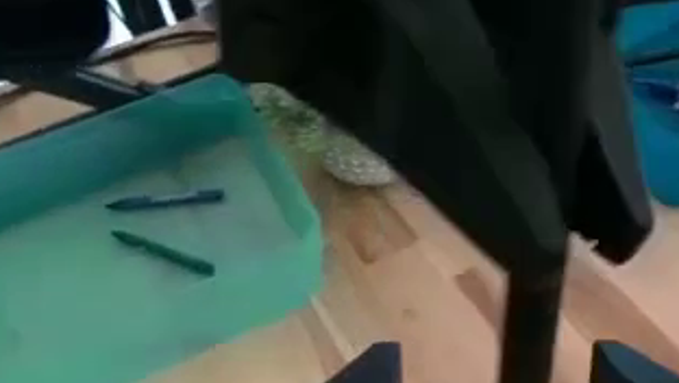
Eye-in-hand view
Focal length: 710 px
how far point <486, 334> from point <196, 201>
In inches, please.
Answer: Roughly 9in
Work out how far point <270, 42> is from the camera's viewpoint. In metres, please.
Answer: Roughly 0.12m
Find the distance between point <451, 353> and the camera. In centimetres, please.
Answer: Roughly 42cm
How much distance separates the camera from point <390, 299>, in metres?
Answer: Roughly 0.46m
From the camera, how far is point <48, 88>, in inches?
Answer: Roughly 20in
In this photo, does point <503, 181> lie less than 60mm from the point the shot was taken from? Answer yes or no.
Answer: No
